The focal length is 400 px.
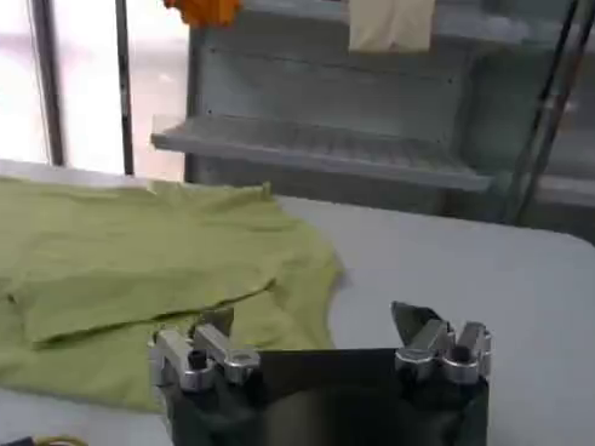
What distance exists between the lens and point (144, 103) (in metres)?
1.64

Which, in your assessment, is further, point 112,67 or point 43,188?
point 112,67

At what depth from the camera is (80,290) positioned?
278 millimetres

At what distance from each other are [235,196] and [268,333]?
0.26 metres

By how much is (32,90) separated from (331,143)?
138.9 centimetres

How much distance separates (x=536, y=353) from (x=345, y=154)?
2.840ft

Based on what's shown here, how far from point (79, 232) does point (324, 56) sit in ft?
3.70

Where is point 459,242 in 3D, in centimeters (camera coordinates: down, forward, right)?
(2.3, 45.2, 18.5)

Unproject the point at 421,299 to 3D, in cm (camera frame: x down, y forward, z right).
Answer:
(6.4, 33.0, 10.3)

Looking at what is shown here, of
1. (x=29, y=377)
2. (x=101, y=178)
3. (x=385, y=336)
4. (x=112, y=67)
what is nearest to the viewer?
(x=29, y=377)

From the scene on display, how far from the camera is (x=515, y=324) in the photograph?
30.9 centimetres

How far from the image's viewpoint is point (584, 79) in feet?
4.11

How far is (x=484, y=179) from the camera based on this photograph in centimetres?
104.7

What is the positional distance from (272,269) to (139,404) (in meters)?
0.16

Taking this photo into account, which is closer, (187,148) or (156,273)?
(156,273)

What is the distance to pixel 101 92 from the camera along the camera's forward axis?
5.506 feet

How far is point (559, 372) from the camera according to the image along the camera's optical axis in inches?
10.23

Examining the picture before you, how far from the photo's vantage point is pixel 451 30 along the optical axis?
94.6 centimetres

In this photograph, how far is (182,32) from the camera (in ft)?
4.99

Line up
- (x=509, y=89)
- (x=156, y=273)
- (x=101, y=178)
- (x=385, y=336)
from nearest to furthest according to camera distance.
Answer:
(x=385, y=336) → (x=156, y=273) → (x=101, y=178) → (x=509, y=89)

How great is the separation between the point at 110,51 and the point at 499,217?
1.54 metres

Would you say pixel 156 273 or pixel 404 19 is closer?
pixel 156 273

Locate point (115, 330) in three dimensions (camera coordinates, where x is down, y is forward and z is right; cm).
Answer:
(6.8, 25.5, -11.5)
